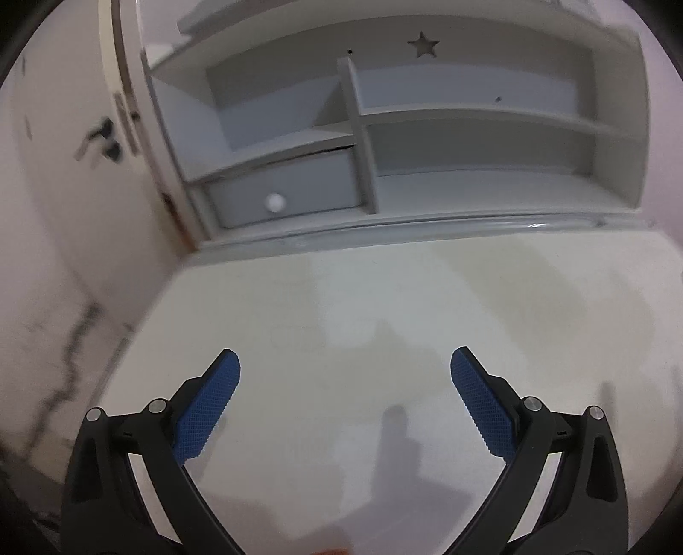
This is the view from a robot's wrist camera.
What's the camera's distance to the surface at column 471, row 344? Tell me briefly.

15.7 centimetres.

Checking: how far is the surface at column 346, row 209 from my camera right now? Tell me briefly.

About 33.8 centimetres.

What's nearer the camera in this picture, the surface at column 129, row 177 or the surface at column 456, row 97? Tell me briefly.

The surface at column 456, row 97 is the nearer one.

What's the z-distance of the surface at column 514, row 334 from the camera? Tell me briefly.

Roughly 15.1 centimetres from the viewpoint.

